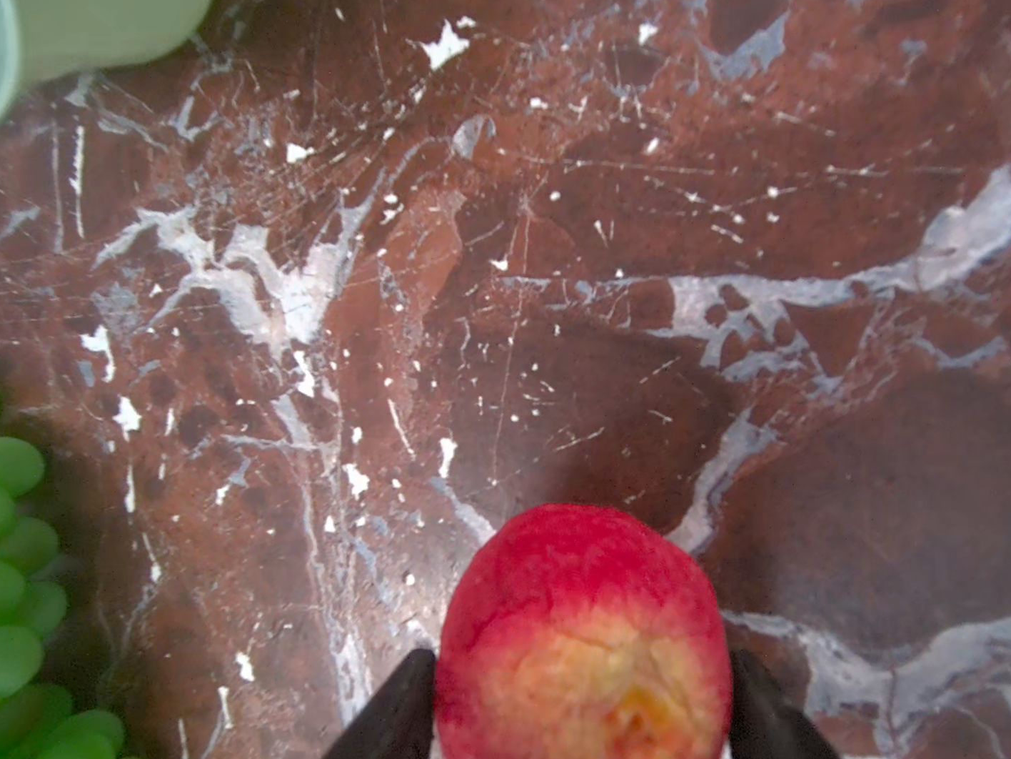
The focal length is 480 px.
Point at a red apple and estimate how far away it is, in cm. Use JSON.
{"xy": [584, 655], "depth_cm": 7.5}
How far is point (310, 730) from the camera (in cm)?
14.3
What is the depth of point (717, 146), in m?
0.11
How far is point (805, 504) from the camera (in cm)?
11.2
